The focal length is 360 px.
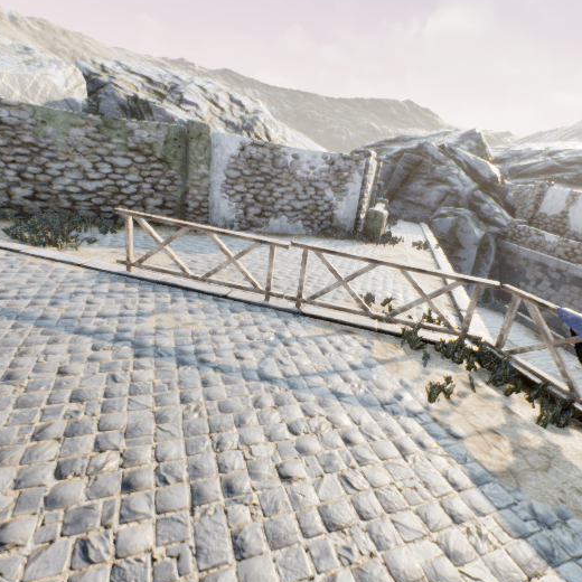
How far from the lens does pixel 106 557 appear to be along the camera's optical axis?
2.46m

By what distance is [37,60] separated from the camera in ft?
42.7

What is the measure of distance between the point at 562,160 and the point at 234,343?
30556 millimetres

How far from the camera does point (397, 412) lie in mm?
4155

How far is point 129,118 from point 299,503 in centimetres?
1388

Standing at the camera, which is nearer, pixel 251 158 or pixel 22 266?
pixel 22 266

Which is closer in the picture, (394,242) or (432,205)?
(394,242)

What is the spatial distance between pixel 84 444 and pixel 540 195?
21.4 m

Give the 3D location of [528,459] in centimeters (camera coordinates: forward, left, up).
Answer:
(363, -252, -178)

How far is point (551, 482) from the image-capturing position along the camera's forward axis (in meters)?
3.37

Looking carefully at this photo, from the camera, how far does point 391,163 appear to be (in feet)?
77.3

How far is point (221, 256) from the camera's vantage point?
9.26 m

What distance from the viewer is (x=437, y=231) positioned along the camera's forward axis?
18792 millimetres

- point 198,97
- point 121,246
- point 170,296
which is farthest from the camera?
point 198,97

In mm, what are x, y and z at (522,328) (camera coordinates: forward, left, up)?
(15907, -10726, -1733)

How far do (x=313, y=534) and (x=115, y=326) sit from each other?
401 cm

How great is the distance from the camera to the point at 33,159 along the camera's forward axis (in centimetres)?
1005

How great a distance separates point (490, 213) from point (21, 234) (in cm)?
2044

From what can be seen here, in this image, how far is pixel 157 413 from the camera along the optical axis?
3.77 meters

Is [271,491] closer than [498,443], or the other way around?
[271,491]

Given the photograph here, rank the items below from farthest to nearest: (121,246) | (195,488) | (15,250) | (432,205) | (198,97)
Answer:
(432,205) > (198,97) > (121,246) > (15,250) > (195,488)

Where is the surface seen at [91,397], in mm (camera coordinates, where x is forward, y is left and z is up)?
(3892, 2071, -1114)

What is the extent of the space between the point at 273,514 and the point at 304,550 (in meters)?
0.36
